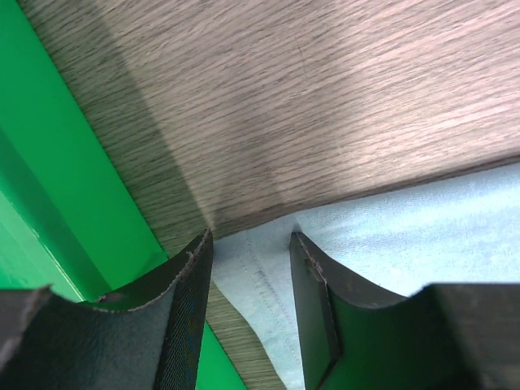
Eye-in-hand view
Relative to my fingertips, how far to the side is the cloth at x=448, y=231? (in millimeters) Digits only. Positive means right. 84
